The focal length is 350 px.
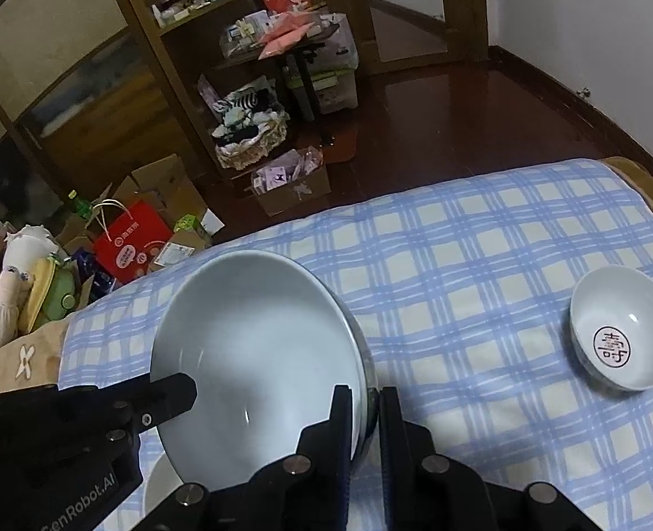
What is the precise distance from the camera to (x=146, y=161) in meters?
1.26

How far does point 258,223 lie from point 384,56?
1254mm

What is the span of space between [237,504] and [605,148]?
62.97 inches

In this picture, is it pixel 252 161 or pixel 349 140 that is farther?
pixel 349 140

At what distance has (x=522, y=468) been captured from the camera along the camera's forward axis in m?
0.20

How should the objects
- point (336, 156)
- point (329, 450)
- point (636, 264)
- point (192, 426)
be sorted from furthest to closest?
1. point (336, 156)
2. point (636, 264)
3. point (192, 426)
4. point (329, 450)

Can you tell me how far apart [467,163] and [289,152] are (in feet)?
2.02

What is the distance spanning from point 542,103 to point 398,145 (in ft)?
2.70

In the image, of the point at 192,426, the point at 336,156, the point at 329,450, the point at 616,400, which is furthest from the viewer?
the point at 336,156

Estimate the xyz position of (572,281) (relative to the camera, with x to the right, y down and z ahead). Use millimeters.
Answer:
(237, 9, 277)

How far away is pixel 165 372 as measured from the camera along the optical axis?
0.15 m

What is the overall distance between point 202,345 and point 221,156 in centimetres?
115.7

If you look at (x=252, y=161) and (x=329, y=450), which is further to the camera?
(x=252, y=161)

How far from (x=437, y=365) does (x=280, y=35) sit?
3.278 ft

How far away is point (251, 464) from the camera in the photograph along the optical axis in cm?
15.1

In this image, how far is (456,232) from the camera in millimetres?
352

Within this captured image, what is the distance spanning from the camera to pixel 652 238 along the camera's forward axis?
0.27 metres

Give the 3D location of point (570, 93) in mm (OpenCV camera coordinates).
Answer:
(1057, -827, 1142)

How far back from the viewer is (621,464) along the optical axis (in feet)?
0.55

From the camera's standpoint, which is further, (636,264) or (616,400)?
(636,264)

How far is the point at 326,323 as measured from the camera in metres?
0.16

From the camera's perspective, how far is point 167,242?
0.95 m

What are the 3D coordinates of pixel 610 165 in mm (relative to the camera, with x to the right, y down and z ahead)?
(418, -169, 380)
